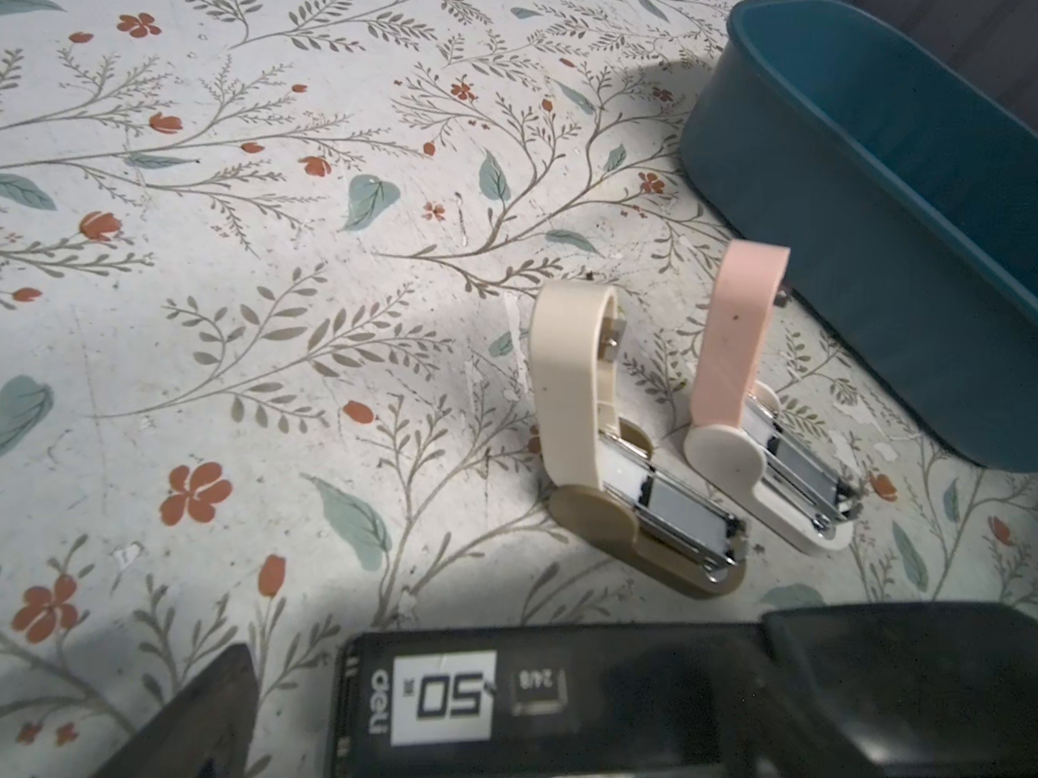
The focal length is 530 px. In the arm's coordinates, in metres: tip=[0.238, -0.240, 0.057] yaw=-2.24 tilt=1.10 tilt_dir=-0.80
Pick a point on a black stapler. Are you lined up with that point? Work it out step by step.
Black stapler: pixel (545, 717)
Spot straight below the gripper: (471, 680)
Offset right in the picture ≈ 0.014 m
Offset up in the picture ≈ -0.006 m
Picture right, in the arm's axes = (cos(yaw), sin(yaw)) = (cos(-2.24), sin(-2.24)) = (-0.620, -0.784)
Picture up, in the arm's axes = (-sin(yaw), cos(yaw)) = (0.784, -0.620)
Move = offset right × picture right + offset up × picture up = 0.014 × (-0.620, -0.784) + (-0.006) × (0.784, -0.620) = (-0.013, -0.007) m
Target = tip + move = (0.238, -0.240) + (-0.013, -0.007) = (0.225, -0.247) m
Distance to move = √((-0.013)² + (-0.007)²) = 0.015 m
Lined up (within 0.02 m)? 0.015 < 0.02, so yes
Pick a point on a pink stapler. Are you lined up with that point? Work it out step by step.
Pink stapler: pixel (741, 389)
Spot straight below the gripper: (471, 680)
Offset right in the picture ≈ 0.084 m
Offset up in the picture ≈ 0.075 m
Picture right, in the arm's axes = (cos(yaw), sin(yaw)) = (cos(-2.24), sin(-2.24)) = (-0.620, -0.784)
Picture up, in the arm's axes = (-sin(yaw), cos(yaw)) = (0.784, -0.620)
Move = offset right × picture right + offset up × picture up = 0.084 × (-0.620, -0.784) + 0.075 × (0.784, -0.620) = (0.007, -0.112) m
Target = tip + move = (0.238, -0.240) + (0.007, -0.112) = (0.245, -0.352) m
Distance to move = √(0.007² + (-0.112)²) = 0.112 m
Lined up (within 0.02 m)? 0.112 ≥ 0.02, so no
